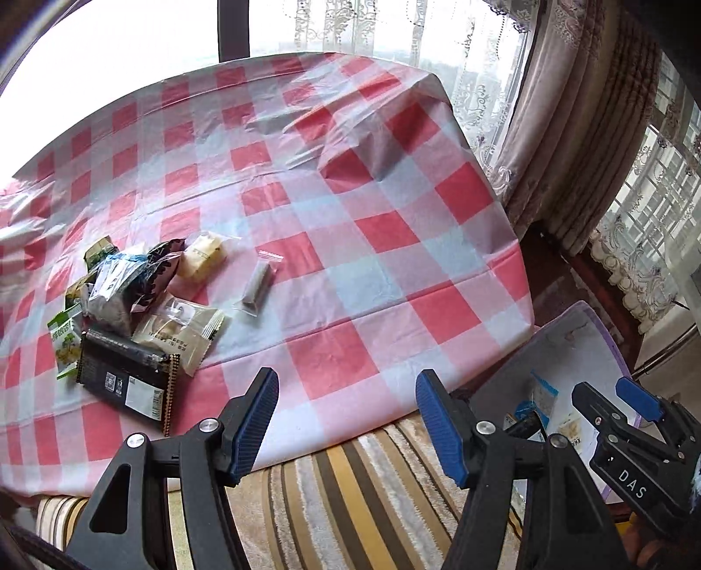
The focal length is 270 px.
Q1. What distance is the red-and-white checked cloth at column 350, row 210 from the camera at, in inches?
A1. 12.0

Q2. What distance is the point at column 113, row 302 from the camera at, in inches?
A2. 6.8

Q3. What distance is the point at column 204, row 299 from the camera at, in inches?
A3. 8.8

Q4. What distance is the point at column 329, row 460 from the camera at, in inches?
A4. 5.9

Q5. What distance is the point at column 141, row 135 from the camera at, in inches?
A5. 12.2

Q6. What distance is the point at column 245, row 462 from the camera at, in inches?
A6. 2.7

